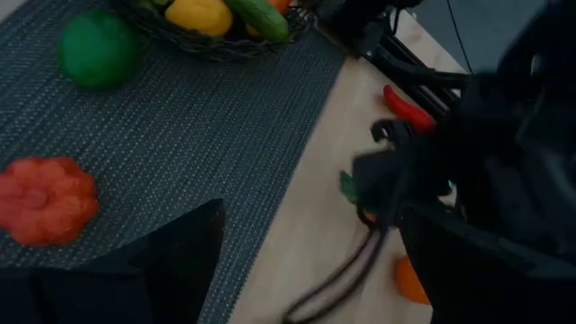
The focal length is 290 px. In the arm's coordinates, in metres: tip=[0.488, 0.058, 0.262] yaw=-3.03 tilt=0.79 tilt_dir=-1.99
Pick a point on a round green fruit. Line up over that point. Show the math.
Round green fruit: at (99, 46)
Going straight down, the gripper lands at: (195, 245)
Gap right in the image ≈ -0.119 m
Gap up in the image ≈ 0.180 m
Image right, in the arm's axes = (cos(yaw), sin(yaw)) = (cos(-3.03), sin(-3.03)) = (-0.994, -0.111)
Image up, in the arm's axes = (-sin(yaw), cos(yaw)) = (0.111, -0.994)
Move = gap right × image right + gap up × image up = -0.119 × (-0.994, -0.111) + 0.180 × (0.111, -0.994) = (0.138, -0.166) m
Goal = tip + move = (0.488, 0.058) + (0.138, -0.166) = (0.626, -0.108) m
Distance to move = √(0.138² + (-0.166)²) = 0.216 m
Lined up to begin with (within 0.02 m)? 0.216 ≥ 0.02, so no
